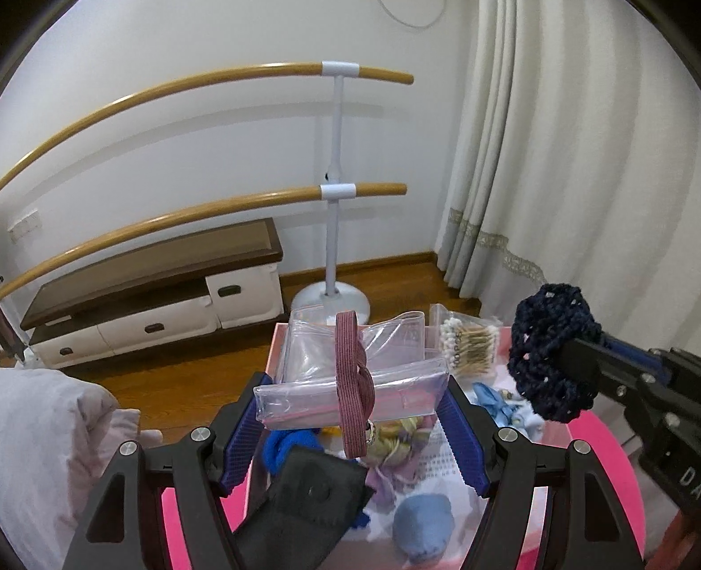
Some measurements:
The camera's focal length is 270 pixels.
Question: Relative to the camera, is the surface at (329, 139) farther off than the surface at (263, 105)? (yes/no)
Answer: Yes.

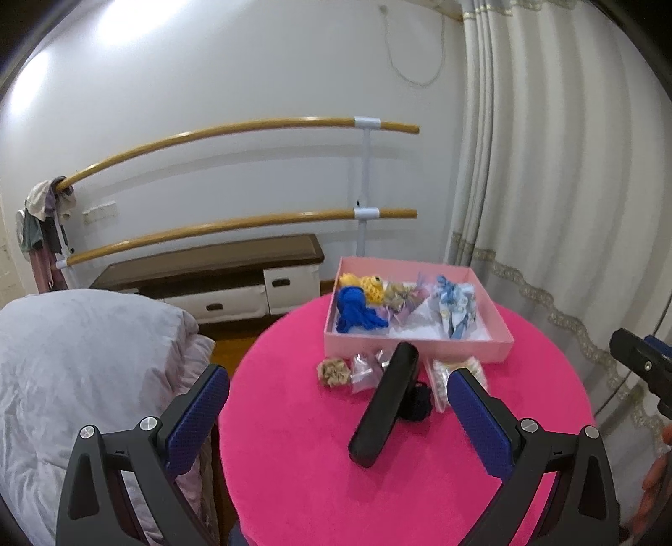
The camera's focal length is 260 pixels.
Question: Relative to the camera, is the surface at (489, 245) farther off than the surface at (366, 321)? (yes/no)
Answer: Yes.

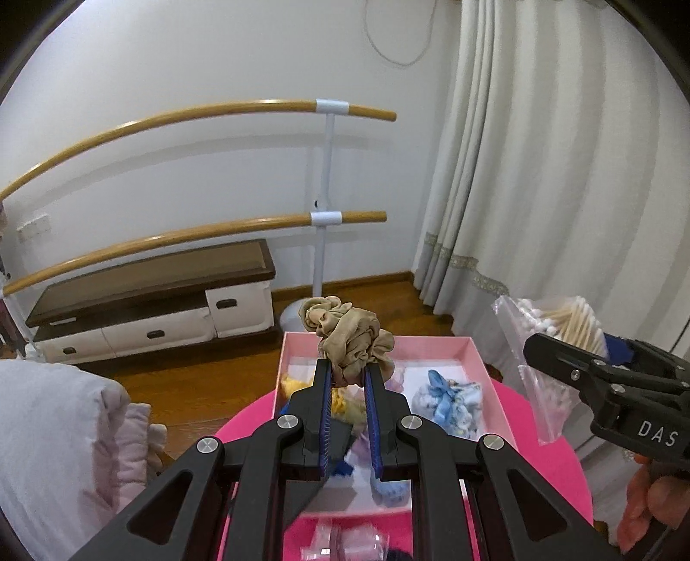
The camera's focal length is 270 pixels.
Question: Relative to the camera, is the surface at (343, 382) farther off than the surface at (288, 236)? (yes/no)
Answer: No.

